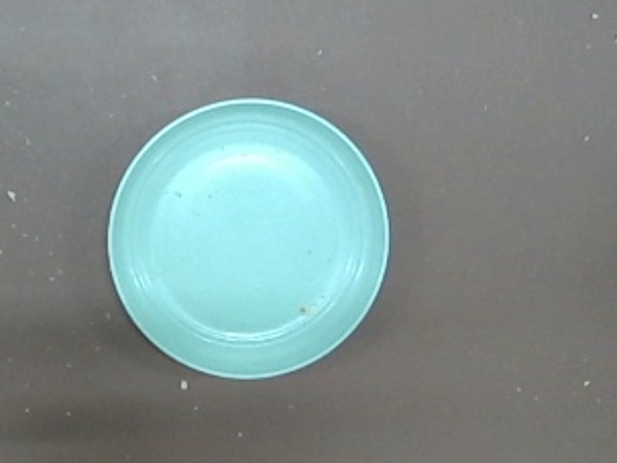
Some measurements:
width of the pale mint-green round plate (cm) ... 20
